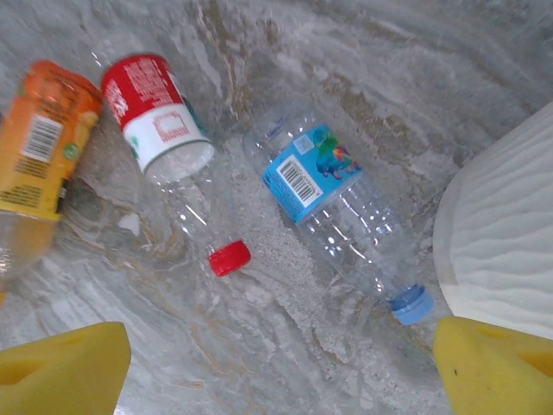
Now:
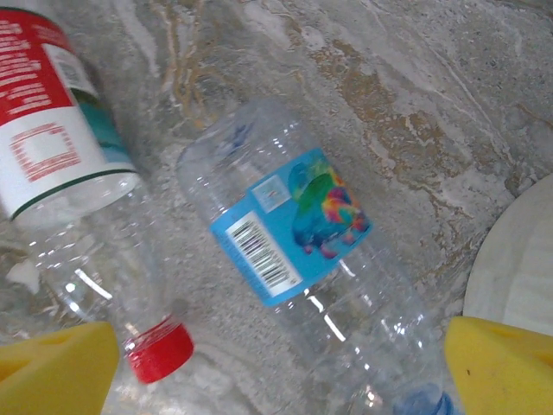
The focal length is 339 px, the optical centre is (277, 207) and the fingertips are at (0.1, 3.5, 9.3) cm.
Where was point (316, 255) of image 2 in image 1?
[330, 177]
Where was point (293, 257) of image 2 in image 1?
[317, 179]
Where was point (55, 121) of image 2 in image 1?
[175, 110]
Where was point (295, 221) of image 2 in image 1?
[318, 159]
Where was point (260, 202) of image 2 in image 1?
[297, 148]
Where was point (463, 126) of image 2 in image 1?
[421, 123]
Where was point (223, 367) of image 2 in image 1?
[266, 286]
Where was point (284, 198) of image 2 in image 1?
[311, 146]
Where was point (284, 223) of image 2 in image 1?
[311, 160]
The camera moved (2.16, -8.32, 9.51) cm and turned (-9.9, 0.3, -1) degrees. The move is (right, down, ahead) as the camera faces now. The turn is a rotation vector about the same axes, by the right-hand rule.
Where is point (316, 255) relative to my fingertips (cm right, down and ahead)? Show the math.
In image 1: (330, 177)
Lens distortion: small
Corrected for the turn = (330, 177) rotated by (9.9, -0.3, 1) degrees = (331, 117)
Parallax in y = 117 - 255 = -138 px
Pixels from centre = 117 - 207 = -90 px
Depth = (focal length · move down - pixels from centre · move ahead) / parallax = (339 · (-8.32) - (-90) · 9.51) / (-138) = (-2820.48 - (-855.9)) / (-138) = -1964.58 / (-138) = 14.2 cm
Right of the camera = (x - centre x) · depth / focal length = (316 - 277) · 14.2 / 339 = 1.6 cm
Down from the camera = (y - centre y) · depth / focal length = (255 - 207) · 14.2 / 339 = 2.0 cm
Offset = (right, down, depth) - fingertips = (1.6, 2.0, 14.2) - (0.1, 3.5, 9.3) = (1.5, -1.5, 4.9) cm
Between the fingers? no
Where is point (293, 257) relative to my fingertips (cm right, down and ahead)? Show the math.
In image 1: (317, 179)
Lens distortion: small
Corrected for the turn = (317, 179) rotated by (9.9, -0.3, 1) degrees = (317, 119)
Parallax in y = 119 - 257 = -138 px
Pixels from centre = 119 - 207 = -88 px
Depth = (focal length · move down - pixels from centre · move ahead) / parallax = (339 · (-8.32) - (-88) · 9.51) / (-138) = (-2820.48 - (-836.88)) / (-138) = -1983.6 / (-138) = 14.4 cm
Right of the camera = (x - centre x) · depth / focal length = (293 - 277) · 14.4 / 339 = 0.7 cm
Down from the camera = (y - centre y) · depth / focal length = (257 - 207) · 14.4 / 339 = 2.1 cm
Offset = (right, down, depth) - fingertips = (0.7, 2.1, 14.4) - (0.1, 3.5, 9.3) = (0.6, -1.4, 5.1) cm
Between the fingers? no
